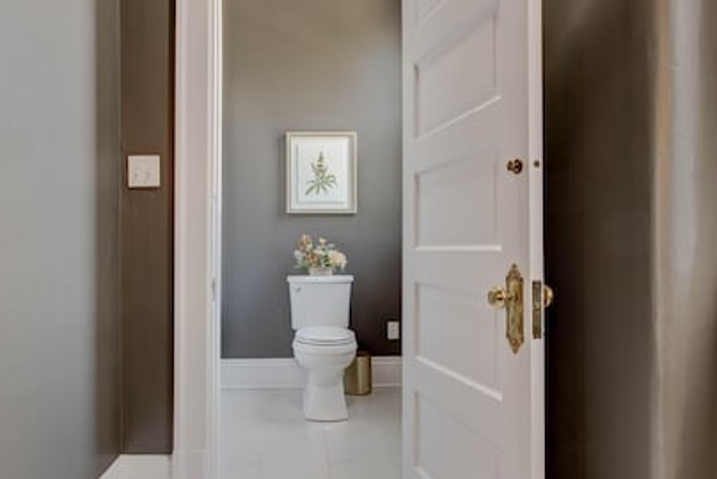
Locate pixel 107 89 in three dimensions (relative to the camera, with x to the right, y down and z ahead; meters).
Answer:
(-0.85, -0.50, 1.77)

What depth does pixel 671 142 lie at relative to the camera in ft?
3.46

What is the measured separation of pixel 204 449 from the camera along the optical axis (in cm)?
185

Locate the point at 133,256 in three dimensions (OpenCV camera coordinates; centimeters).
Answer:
(-81, 6, 187)

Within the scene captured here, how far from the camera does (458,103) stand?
5.08ft

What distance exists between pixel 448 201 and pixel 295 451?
1.50m

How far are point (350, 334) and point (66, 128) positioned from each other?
6.34 feet

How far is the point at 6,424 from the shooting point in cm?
109

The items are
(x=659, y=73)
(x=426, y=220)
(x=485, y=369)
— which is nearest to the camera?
(x=659, y=73)

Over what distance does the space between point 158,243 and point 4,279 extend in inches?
30.7

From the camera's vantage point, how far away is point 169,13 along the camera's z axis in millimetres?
1908

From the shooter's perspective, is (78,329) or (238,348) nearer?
(78,329)

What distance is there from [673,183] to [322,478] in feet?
5.61

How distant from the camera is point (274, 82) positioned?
12.4 ft

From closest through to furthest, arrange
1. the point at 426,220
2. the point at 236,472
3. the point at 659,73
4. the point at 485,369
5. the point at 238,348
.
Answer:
the point at 659,73 < the point at 485,369 < the point at 426,220 < the point at 236,472 < the point at 238,348

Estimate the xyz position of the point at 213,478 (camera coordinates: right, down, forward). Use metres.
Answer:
(-0.52, 0.86, 1.88)

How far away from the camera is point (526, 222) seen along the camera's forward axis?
1193mm

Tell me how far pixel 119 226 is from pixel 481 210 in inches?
49.3

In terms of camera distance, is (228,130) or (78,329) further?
(228,130)

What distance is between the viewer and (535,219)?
1182 millimetres

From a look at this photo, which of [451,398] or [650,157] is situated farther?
[451,398]

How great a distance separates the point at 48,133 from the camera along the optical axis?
4.40 feet

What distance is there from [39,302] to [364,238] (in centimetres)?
270
